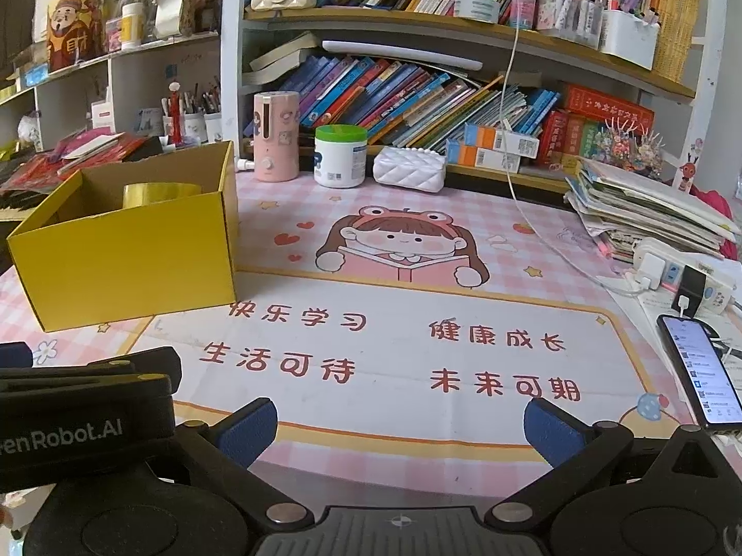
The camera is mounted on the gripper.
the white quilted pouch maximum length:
12.7 cm
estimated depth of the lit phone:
31.1 cm
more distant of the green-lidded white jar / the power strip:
the green-lidded white jar
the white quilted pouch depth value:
63.4 cm
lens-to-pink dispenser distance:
60.3 cm
